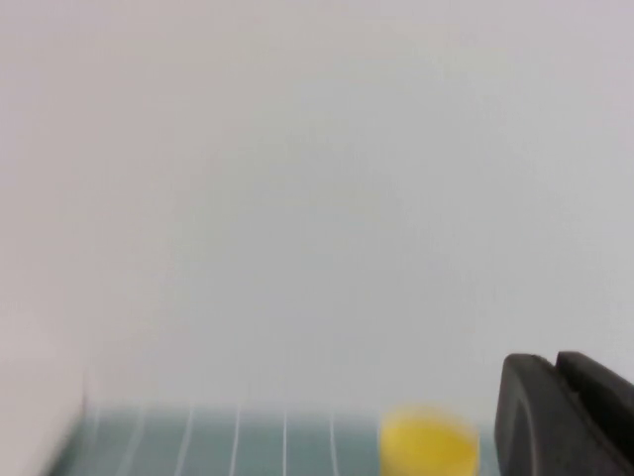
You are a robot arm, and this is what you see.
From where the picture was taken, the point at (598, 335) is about 64.0cm away.
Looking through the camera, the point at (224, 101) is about 57.8cm away.
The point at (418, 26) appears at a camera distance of 55.8cm.
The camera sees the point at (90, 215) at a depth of 60.9cm.
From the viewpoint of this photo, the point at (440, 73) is 57.0cm away.
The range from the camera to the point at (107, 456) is 54.1cm.
